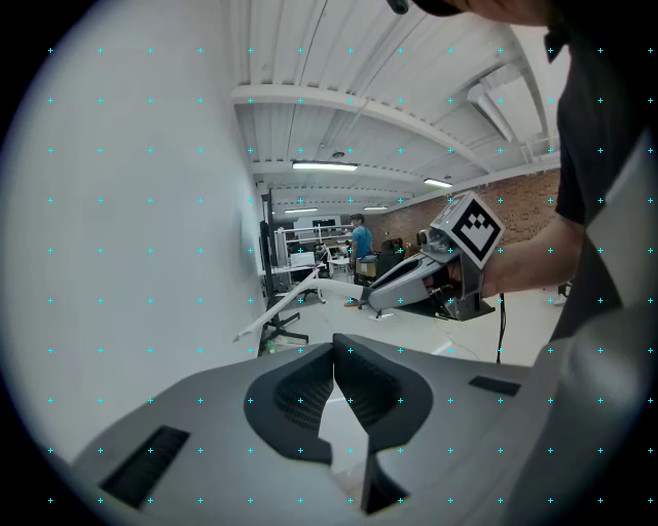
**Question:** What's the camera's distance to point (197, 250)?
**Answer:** ~0.64m

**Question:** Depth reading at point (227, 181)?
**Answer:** ~1.15m

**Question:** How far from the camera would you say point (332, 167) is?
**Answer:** ~2.58m

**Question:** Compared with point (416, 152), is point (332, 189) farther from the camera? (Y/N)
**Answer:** Y

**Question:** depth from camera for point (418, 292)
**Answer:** ~0.16m

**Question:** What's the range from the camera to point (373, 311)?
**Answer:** ~2.39m

